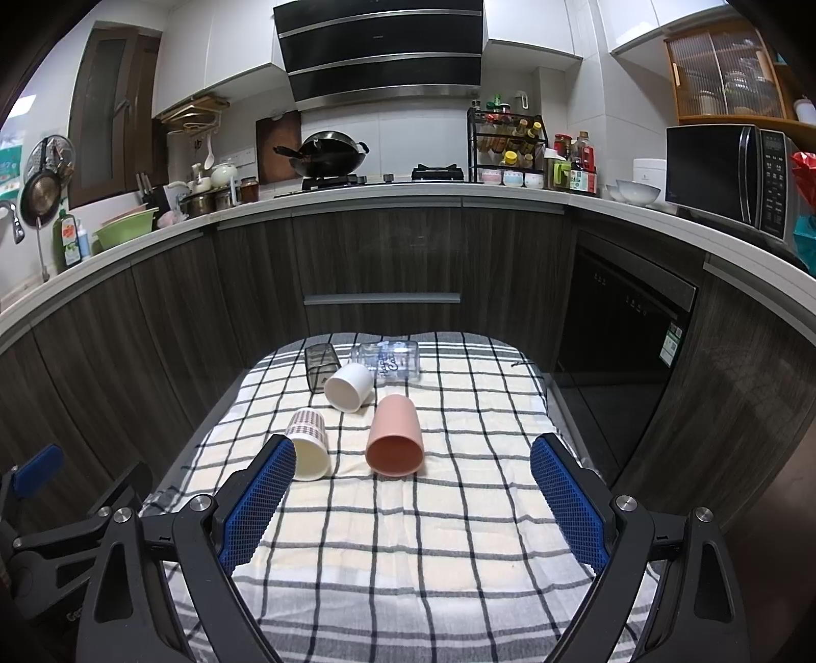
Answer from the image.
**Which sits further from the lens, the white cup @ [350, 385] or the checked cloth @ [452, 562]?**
the white cup

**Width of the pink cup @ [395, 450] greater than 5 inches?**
no

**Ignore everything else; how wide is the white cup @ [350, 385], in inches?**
3.4 inches

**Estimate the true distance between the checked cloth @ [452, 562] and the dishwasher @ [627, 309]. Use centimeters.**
70.7 centimeters

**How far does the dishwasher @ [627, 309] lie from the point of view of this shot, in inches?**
25.8 inches

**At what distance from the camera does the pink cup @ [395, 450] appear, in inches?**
15.3 inches

